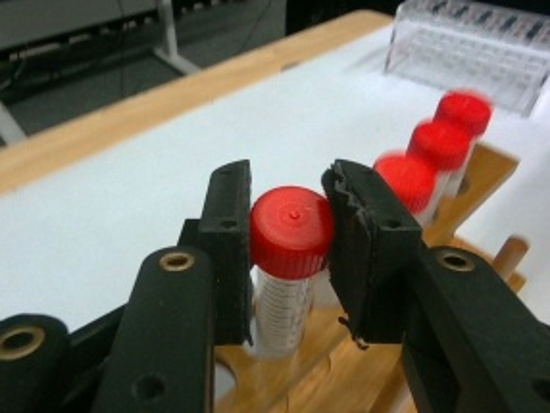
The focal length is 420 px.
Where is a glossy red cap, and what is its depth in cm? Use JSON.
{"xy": [406, 171], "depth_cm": 13.8}
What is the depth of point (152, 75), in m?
1.799
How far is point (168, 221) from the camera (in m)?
0.303
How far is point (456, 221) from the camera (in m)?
0.188
